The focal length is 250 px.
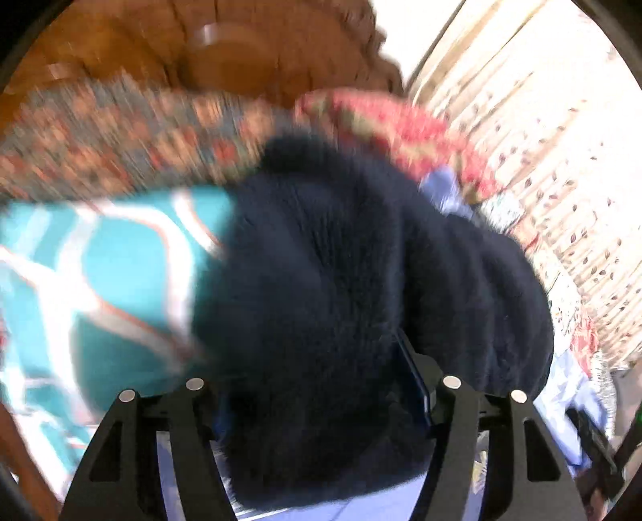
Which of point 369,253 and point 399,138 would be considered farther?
point 399,138

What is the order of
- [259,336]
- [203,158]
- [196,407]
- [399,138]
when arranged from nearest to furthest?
[196,407] → [259,336] → [203,158] → [399,138]

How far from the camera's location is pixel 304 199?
12.5 centimetres

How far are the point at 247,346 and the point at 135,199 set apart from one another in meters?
0.142

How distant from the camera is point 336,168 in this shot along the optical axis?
5.07 inches

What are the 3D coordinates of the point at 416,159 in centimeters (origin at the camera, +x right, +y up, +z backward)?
(17.9, 21.7, -41.0)

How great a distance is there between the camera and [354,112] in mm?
390

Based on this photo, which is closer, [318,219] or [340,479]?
[340,479]

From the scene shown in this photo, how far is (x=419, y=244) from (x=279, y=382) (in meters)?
0.102

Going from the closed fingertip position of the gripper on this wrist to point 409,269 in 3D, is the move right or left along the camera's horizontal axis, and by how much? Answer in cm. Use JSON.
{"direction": "right", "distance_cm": 4.8}

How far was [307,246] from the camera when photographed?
118 mm

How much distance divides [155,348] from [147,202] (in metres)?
0.106

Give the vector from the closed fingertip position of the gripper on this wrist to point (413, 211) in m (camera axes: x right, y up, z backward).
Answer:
(0.055, 0.072, -0.008)

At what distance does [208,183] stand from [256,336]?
131 millimetres

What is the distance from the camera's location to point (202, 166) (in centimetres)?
16.6

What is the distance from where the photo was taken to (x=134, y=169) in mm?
140

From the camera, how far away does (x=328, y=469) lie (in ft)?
0.273

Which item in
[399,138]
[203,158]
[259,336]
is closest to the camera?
[259,336]

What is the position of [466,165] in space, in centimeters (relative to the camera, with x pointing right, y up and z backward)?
(31.4, 23.5, -43.4)

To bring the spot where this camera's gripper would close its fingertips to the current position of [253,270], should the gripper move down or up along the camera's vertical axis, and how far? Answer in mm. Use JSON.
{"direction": "up", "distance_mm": 36}

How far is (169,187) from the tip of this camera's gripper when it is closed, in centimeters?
15.6

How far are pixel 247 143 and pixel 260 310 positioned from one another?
0.494 feet

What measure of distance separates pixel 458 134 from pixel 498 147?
581mm

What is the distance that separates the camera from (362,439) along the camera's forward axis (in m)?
0.093

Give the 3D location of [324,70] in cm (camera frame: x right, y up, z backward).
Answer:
(0.6, 54.0, -49.3)

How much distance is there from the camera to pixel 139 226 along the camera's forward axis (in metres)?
0.131
